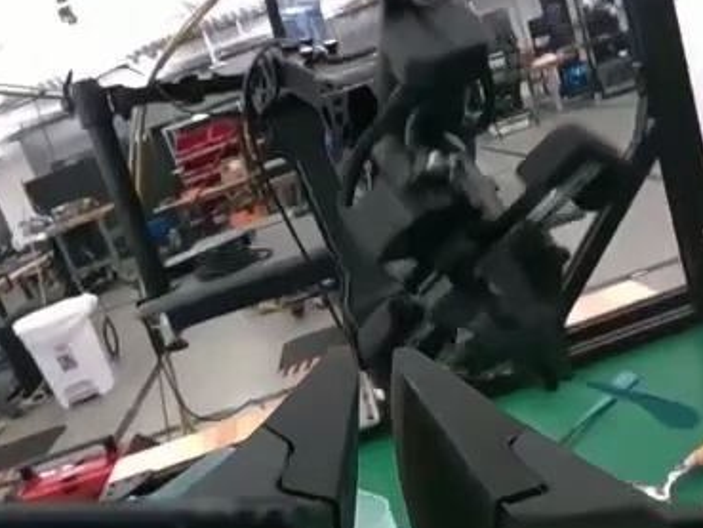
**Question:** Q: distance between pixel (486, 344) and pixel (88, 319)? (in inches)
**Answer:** The distance separating pixel (486, 344) and pixel (88, 319) is roughly 147.7 inches.

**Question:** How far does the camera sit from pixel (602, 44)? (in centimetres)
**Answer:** The camera is separated from pixel (602, 44) by 508.7 centimetres.

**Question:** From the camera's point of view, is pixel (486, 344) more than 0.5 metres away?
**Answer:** No

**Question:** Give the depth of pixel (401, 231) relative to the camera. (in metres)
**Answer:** From the lens, pixel (401, 231) is about 0.335 metres away.

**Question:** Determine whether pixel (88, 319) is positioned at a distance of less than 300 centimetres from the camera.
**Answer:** No

